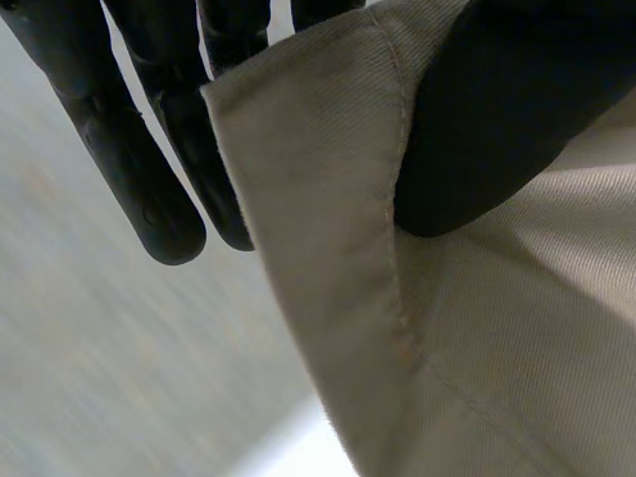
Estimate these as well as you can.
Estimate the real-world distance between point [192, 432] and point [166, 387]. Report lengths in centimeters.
approximately 6.6 cm
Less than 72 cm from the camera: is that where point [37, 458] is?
yes
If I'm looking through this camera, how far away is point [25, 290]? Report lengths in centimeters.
approximately 52.7 cm
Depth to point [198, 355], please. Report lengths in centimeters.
approximately 59.3 cm
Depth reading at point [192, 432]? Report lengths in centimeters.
approximately 59.4 cm
